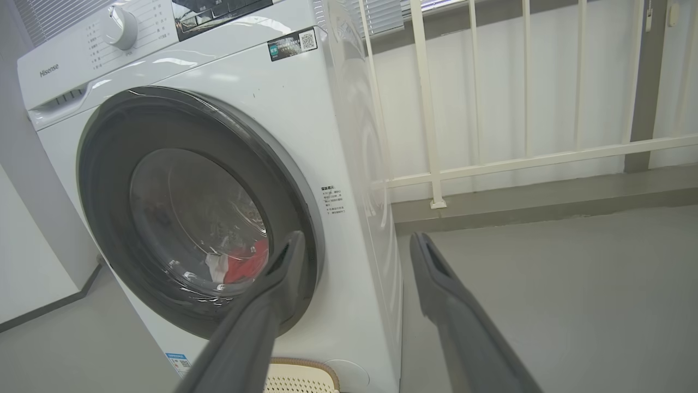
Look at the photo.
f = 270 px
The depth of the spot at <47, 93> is 0.461 m.
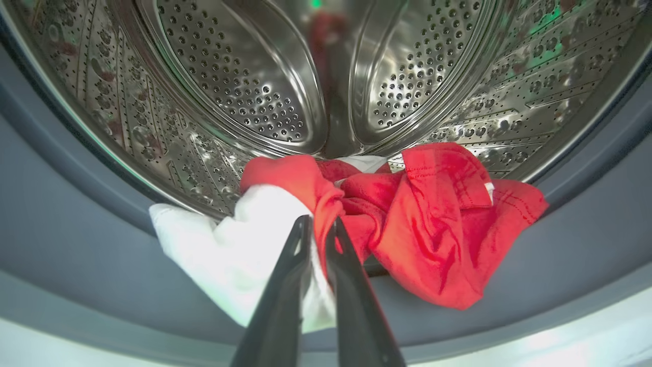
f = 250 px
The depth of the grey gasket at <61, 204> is 0.102 m.
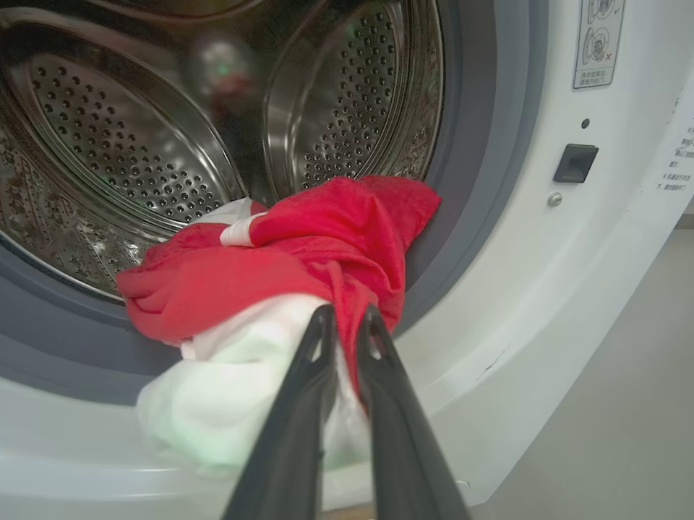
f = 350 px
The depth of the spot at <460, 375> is 0.266 m.
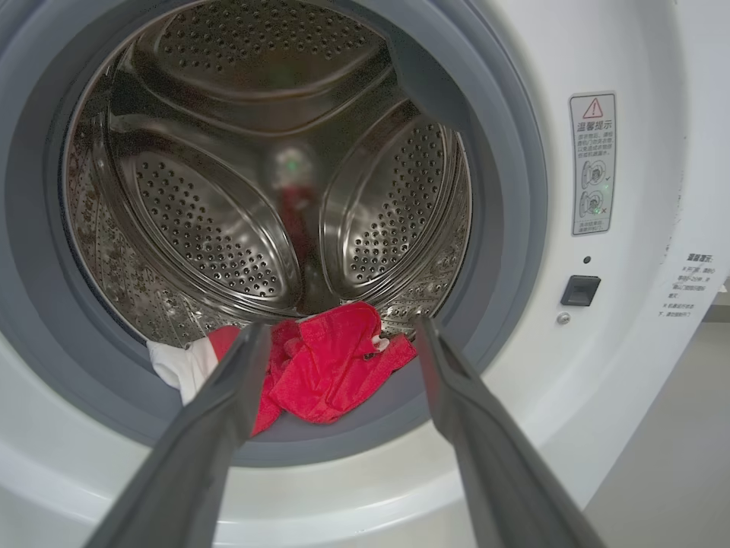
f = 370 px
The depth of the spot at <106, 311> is 0.282 m.
